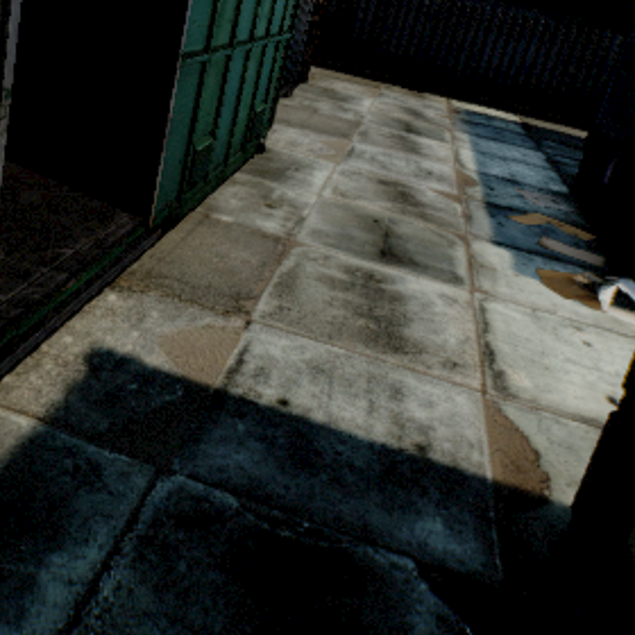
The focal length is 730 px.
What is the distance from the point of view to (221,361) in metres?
5.34

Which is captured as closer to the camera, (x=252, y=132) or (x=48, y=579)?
(x=48, y=579)

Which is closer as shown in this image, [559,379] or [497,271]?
[559,379]

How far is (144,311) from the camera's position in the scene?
5.68 meters

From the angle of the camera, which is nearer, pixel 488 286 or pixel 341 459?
pixel 341 459

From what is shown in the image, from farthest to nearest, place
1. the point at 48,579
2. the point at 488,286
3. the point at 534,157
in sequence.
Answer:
1. the point at 534,157
2. the point at 488,286
3. the point at 48,579

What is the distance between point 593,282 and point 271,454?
5792mm

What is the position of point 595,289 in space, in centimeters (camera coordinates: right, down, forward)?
(316, -40, 881)

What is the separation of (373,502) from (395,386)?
4.45 feet

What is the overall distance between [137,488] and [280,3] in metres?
7.02

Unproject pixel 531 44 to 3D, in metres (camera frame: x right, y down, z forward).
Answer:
(6.19, -7.94, 20.64)

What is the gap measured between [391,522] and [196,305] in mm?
2468

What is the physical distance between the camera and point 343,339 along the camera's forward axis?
241 inches

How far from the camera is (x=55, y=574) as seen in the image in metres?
3.42

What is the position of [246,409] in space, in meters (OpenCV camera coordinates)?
(-0.48, 0.57, 4.91)

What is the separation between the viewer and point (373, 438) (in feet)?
16.4

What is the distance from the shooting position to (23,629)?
315 cm

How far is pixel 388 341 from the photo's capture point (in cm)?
631

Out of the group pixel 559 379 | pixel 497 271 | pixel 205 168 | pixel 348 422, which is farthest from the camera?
pixel 497 271

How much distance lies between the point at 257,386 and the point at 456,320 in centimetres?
255

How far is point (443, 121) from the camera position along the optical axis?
17.5 metres

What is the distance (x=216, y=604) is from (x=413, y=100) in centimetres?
1790

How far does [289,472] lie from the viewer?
4.48 m
